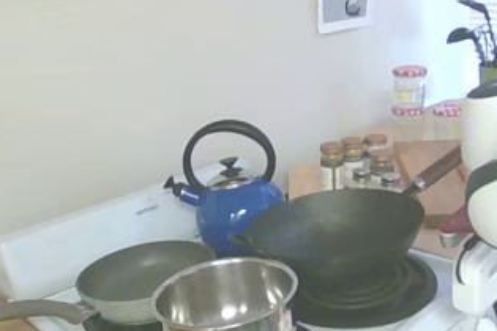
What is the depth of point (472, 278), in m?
0.70
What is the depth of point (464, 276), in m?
0.71
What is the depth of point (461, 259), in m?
0.70
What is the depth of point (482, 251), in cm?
71.2
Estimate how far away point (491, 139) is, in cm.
65.9
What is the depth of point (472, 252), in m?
0.71
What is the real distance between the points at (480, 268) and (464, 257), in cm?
2.2
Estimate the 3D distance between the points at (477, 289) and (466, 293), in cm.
1.6
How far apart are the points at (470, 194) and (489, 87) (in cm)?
13.9
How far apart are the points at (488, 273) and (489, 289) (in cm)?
2.3
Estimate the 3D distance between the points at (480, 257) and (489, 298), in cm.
6.1
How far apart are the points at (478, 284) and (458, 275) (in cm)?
2.5
